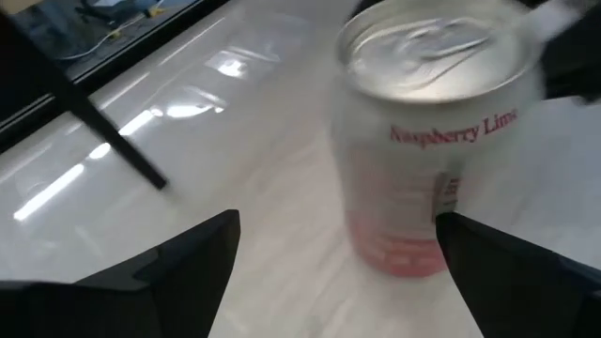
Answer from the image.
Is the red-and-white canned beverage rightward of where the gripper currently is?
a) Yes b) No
a

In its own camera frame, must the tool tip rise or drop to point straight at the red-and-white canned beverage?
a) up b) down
a

